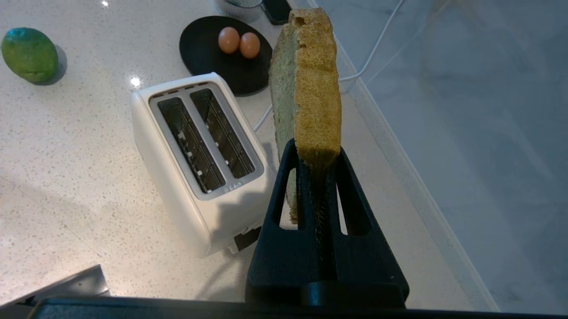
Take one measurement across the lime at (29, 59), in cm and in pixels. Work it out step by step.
Physical size: about 7.8 cm
Endpoints: (29, 28), (29, 81)
Apparent size = 81 - 28 = 53 px
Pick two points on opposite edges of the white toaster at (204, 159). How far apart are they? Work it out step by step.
Physical size: about 22.7 cm
Endpoints: (165, 83), (248, 244)
Apparent size = sqrt((248 - 165)^2 + (244 - 83)^2) = 181 px
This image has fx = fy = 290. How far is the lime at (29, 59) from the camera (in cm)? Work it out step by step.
Distance = focal length * physical size / apparent size = 290 * 7.8 / 53 = 42.7 cm
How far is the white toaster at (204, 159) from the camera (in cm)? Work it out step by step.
Distance = focal length * physical size / apparent size = 290 * 22.7 / 181 = 36.4 cm
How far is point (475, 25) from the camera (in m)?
0.460
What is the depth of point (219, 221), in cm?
32.0
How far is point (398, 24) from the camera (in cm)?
56.3
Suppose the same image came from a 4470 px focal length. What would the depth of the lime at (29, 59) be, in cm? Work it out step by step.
Distance = focal length * physical size / apparent size = 4470 * 7.8 / 53 = 657.8 cm
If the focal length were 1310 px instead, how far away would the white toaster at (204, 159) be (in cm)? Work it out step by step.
Distance = focal length * physical size / apparent size = 1310 * 22.7 / 181 = 164.3 cm
